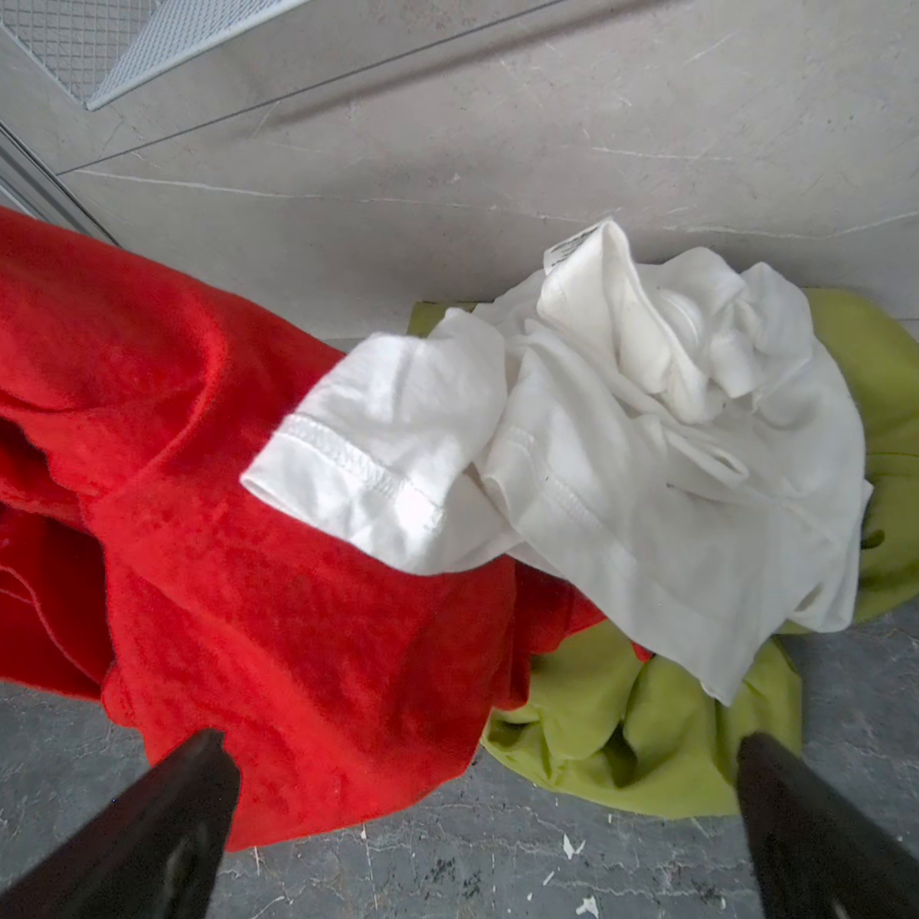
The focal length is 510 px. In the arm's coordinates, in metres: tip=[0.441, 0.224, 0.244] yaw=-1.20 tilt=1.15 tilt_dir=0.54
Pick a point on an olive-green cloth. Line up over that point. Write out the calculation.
Olive-green cloth: pixel (619, 735)
Going straight down, the gripper lands at: (633, 830)
Offset right in the image ~ 0.003 m
Offset up in the image ~ 0.035 m
Image right, in the arm's axes = (cos(yaw), sin(yaw)) = (cos(-1.20), sin(-1.20)) = (0.362, -0.932)
Image up, in the arm's axes = (-sin(yaw), cos(yaw)) = (0.932, 0.362)
Move = offset right * image right + offset up * image up = 0.003 * (0.362, -0.932) + 0.035 * (0.932, 0.362) = (0.034, 0.010) m
Target = tip + move = (0.441, 0.224) + (0.034, 0.010) = (0.475, 0.234) m
Distance to move = sqrt(0.034**2 + 0.010**2) = 0.035 m
Lined up already (within 0.02 m)? 0.035 >= 0.02, so no
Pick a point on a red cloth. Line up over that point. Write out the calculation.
Red cloth: pixel (33, 400)
Going straight down, the gripper lands at: (633, 830)
Offset right in the image ~ -0.097 m
Offset up in the image ~ 0.070 m
Image right, in the arm's axes = (cos(yaw), sin(yaw)) = (cos(-1.20), sin(-1.20)) = (0.362, -0.932)
Image up, in the arm's axes = (-sin(yaw), cos(yaw)) = (0.932, 0.362)
Move = offset right * image right + offset up * image up = -0.097 * (0.362, -0.932) + 0.070 * (0.932, 0.362) = (0.030, 0.116) m
Target = tip + move = (0.441, 0.224) + (0.030, 0.116) = (0.471, 0.340) m
Distance to move = sqrt(0.030**2 + 0.116**2) = 0.120 m
Lined up already (within 0.02 m)? 0.120 >= 0.02, so no
